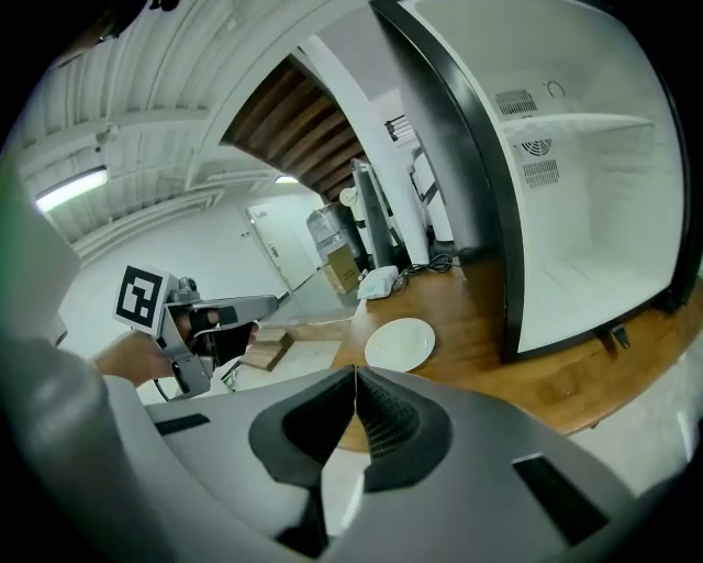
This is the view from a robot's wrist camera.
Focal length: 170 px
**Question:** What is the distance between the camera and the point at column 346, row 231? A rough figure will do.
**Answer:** 259 cm

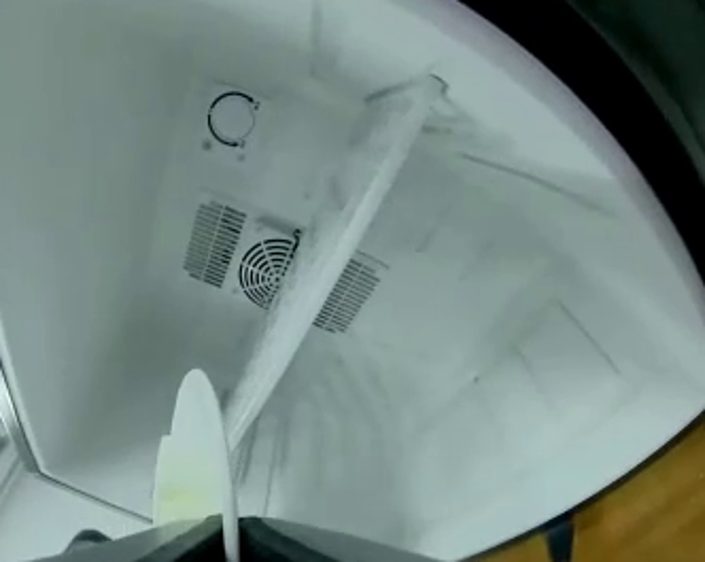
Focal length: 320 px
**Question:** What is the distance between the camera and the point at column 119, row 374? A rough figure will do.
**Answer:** 31 cm

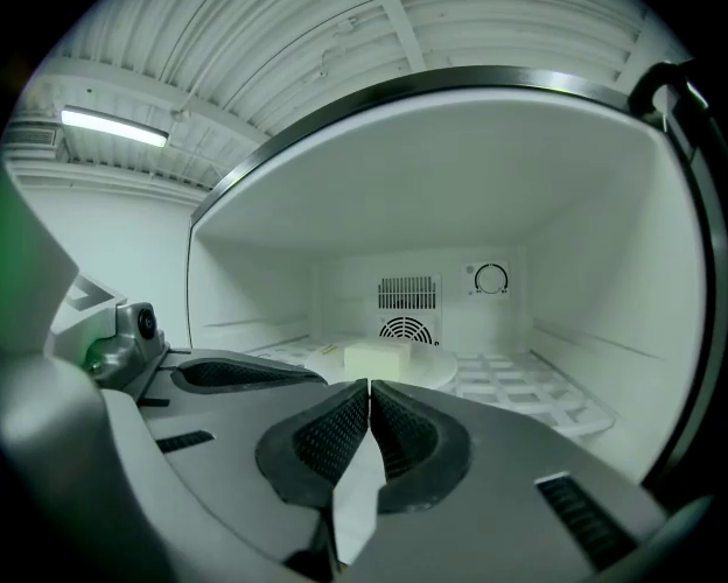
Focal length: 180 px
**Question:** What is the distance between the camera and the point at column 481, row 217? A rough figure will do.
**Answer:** 14 cm

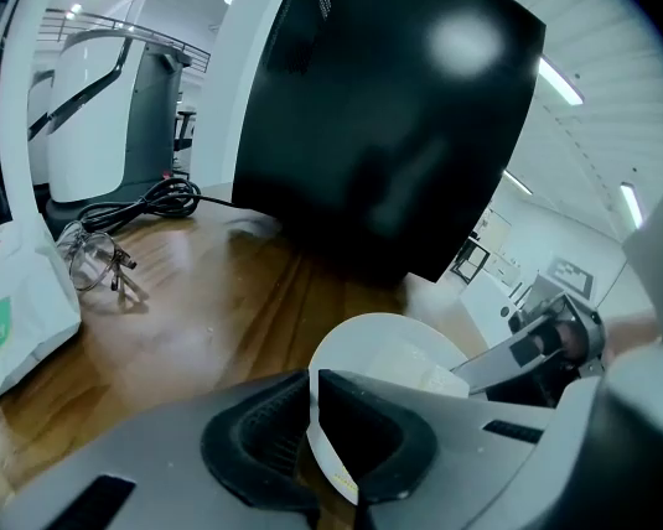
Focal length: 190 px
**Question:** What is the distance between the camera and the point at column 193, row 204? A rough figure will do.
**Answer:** 26 cm

